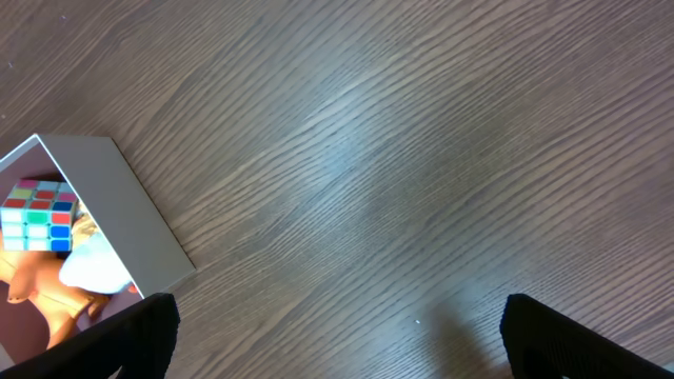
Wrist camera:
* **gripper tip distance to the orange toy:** 427 millimeters
